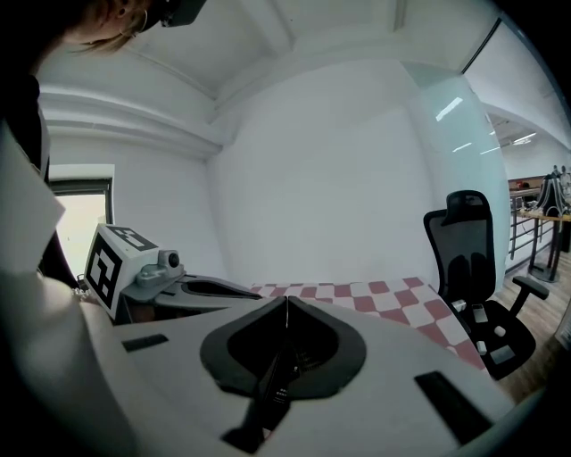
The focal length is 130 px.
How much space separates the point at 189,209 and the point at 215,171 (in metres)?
0.52

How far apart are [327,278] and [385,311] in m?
0.84

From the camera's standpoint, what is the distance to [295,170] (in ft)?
3.49

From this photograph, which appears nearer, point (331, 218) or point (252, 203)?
point (331, 218)

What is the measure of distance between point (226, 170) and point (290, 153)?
73.7 centimetres

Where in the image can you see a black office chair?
(477, 286)

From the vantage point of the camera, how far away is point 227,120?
1228 millimetres

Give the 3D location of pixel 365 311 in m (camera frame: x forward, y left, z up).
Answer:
(0.339, -0.233, -0.250)

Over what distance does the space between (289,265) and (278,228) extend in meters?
0.36

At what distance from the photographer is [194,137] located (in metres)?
1.03

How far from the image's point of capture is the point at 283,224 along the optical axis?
118.2cm

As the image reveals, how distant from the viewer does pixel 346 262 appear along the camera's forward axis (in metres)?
1.04

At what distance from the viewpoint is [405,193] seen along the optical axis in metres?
0.80

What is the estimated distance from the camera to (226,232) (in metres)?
1.44

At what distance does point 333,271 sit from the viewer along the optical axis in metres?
1.10

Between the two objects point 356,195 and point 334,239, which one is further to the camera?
point 334,239

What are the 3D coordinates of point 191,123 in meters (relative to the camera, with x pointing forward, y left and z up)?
(0.846, 0.842, 0.912)

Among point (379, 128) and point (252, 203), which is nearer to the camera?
point (379, 128)
